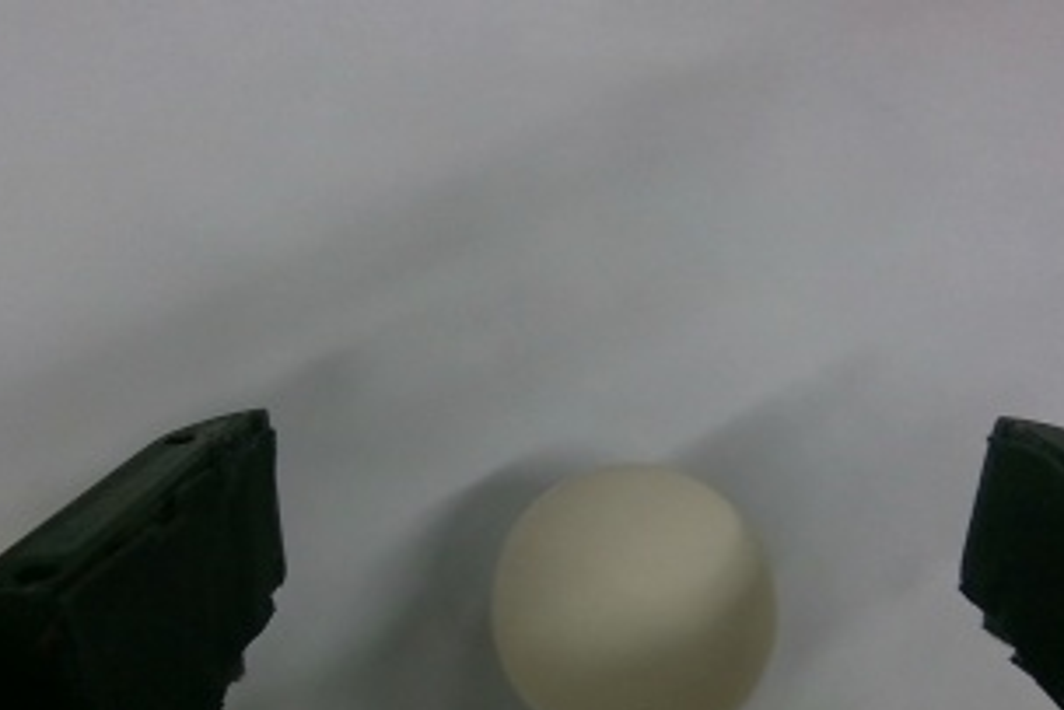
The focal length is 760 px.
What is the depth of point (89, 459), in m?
0.13
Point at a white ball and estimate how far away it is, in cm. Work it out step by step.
Position in the image: (631, 592)
Edge pixels: (495, 608), (775, 608)
Apparent size = 775 - 495 = 280 px
Actual size: about 3.7 cm
Distance = focal length * actual size / apparent size = 760 * 3.7 / 280 = 10.0 cm
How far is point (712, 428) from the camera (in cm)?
13.6
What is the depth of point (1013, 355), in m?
0.14
